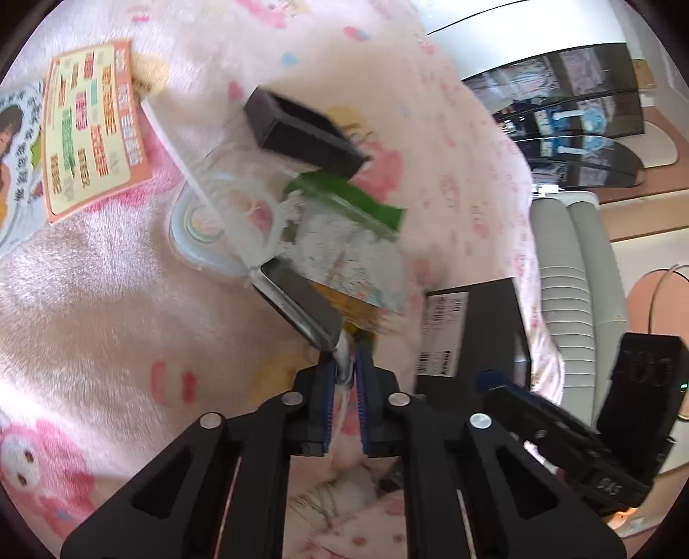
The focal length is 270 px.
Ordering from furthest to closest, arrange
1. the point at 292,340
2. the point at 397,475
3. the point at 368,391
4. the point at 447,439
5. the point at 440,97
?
the point at 440,97 > the point at 397,475 > the point at 292,340 > the point at 368,391 > the point at 447,439

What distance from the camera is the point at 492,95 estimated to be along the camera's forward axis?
1.256 m

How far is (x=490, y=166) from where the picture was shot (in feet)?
2.329

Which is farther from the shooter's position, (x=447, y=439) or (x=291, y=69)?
(x=291, y=69)

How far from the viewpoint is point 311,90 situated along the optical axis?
0.587ft

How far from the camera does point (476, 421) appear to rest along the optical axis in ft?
0.213

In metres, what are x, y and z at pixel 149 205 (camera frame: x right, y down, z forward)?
(-0.089, -0.035, 0.095)

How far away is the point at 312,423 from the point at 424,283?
233mm

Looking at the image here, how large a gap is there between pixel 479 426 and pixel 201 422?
8.4cm

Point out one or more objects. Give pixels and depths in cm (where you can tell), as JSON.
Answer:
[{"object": "small black tray", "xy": [302, 129]}, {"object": "smartwatch", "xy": [297, 301], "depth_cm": 10.1}, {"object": "grey ribbed cushion", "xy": [573, 293]}, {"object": "black container box", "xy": [474, 327], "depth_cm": 22.7}, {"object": "green ruler", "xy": [345, 194]}, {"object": "orange booklet", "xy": [91, 129]}]

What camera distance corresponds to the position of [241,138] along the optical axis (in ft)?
0.423

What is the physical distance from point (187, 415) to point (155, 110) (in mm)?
156

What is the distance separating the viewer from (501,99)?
1.246 m

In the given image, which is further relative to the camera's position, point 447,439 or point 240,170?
point 240,170

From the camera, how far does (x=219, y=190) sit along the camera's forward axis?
0.119 m

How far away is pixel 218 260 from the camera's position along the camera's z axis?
0.386 feet

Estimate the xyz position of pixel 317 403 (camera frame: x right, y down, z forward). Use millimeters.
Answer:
(-8, 41, 80)

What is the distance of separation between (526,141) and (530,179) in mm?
956
